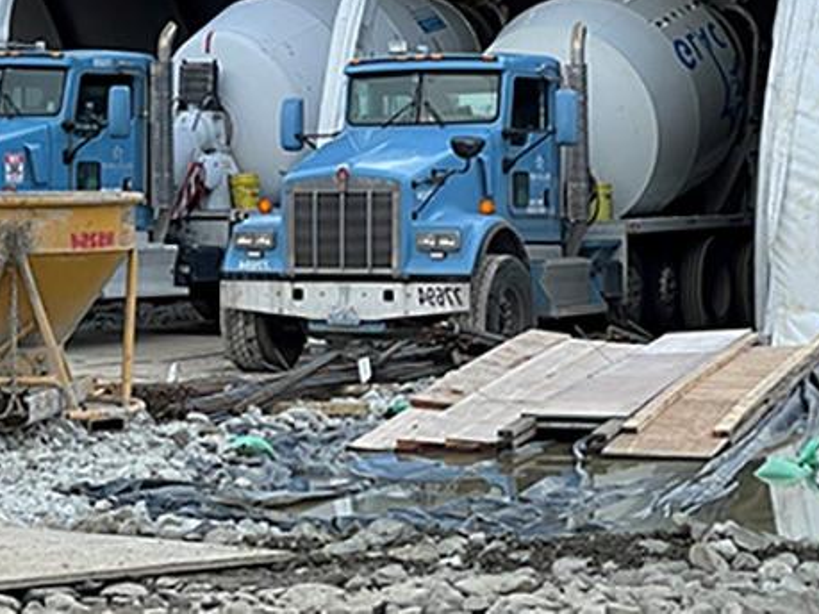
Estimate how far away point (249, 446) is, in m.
16.078
